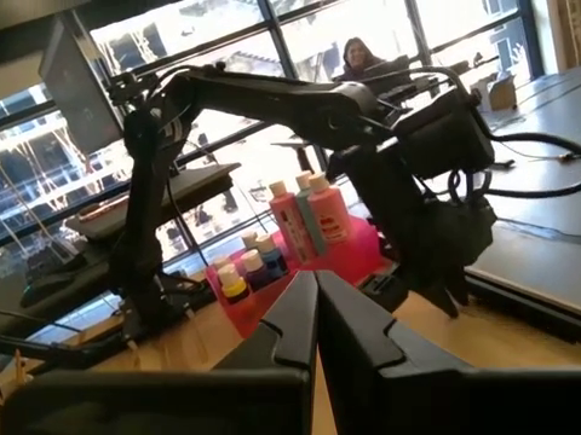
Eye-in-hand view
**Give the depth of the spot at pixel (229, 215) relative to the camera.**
about 3.57 meters

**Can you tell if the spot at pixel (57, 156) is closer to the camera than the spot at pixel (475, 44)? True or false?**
true

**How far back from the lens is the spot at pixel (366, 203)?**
about 0.41 meters

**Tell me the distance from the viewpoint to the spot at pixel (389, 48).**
about 4.06 meters

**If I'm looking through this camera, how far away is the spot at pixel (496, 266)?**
about 1.89 meters

